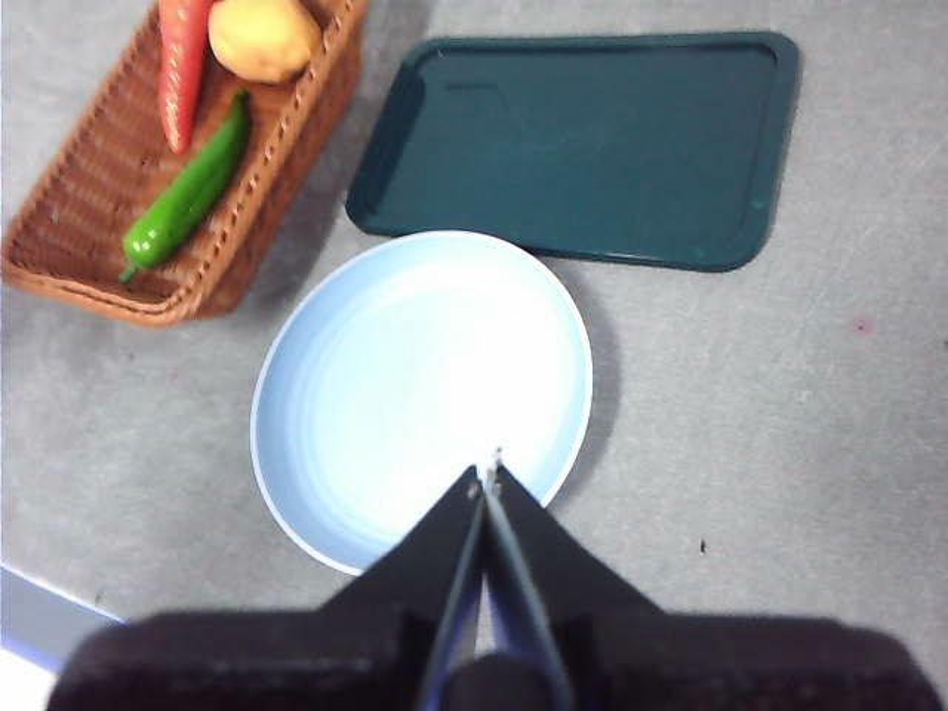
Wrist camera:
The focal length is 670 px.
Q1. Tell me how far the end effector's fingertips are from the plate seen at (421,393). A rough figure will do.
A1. My estimate: 27 cm.

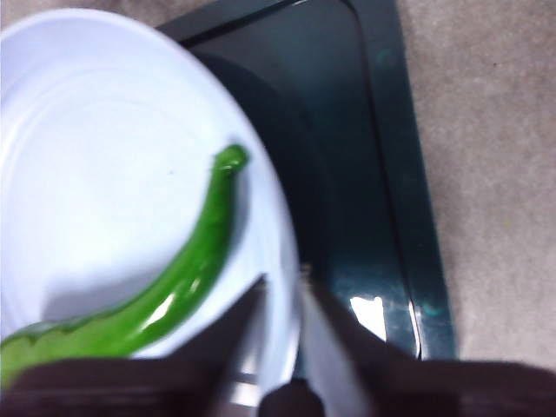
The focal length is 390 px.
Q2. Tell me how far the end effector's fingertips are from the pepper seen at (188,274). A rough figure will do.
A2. My estimate: 4 cm.

